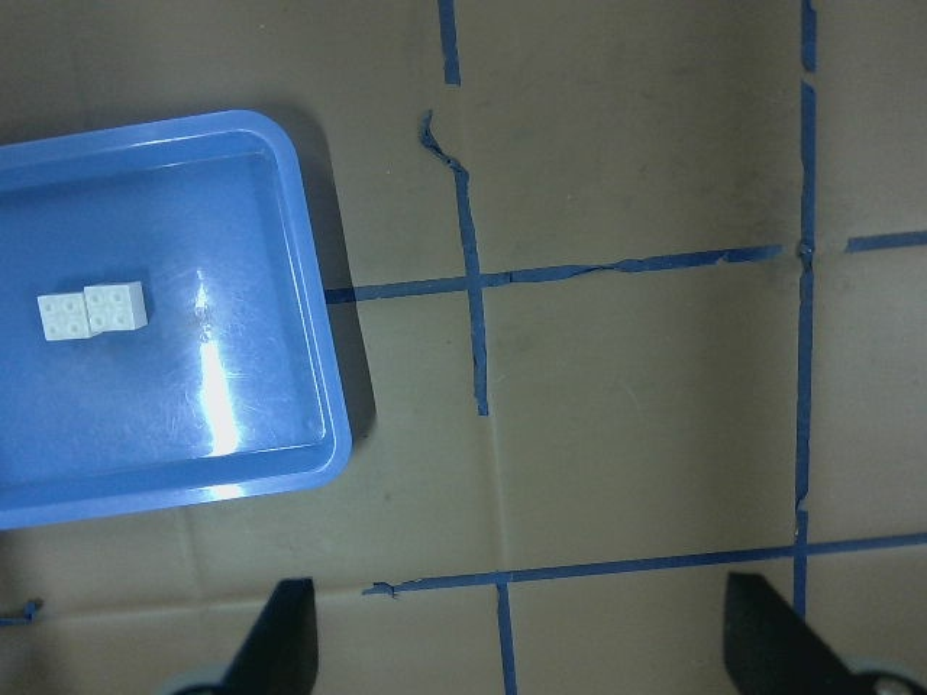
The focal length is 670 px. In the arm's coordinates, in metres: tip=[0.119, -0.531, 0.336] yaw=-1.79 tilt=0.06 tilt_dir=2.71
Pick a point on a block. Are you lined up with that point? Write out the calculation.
Block: at (63, 312)
Going straight down, the gripper lands at: (489, 349)
Offset right in the image ~ -0.298 m
Offset up in the image ~ 0.037 m
Image right, in the arm's axes = (cos(yaw), sin(yaw)) = (cos(-1.79), sin(-1.79)) = (-0.217, -0.976)
Image up, in the arm's axes = (-sin(yaw), cos(yaw)) = (0.976, -0.217)
Move = offset right * image right + offset up * image up = -0.298 * (-0.217, -0.976) + 0.037 * (0.976, -0.217) = (0.101, 0.283) m
Goal = tip + move = (0.119, -0.531) + (0.101, 0.283) = (0.220, -0.248) m
Length of the move = sqrt(0.101**2 + 0.283**2) = 0.300 m
Lined up (within 0.02 m)? 0.300 >= 0.02, so no
